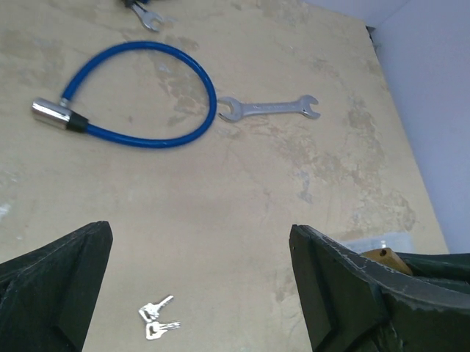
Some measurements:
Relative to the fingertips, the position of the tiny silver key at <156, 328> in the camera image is lower.
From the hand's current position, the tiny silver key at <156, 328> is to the left.
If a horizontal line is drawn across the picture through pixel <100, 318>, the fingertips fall above it.
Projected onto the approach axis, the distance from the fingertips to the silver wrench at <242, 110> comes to 14 inches.
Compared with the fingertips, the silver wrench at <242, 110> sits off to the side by 2 inches to the right.
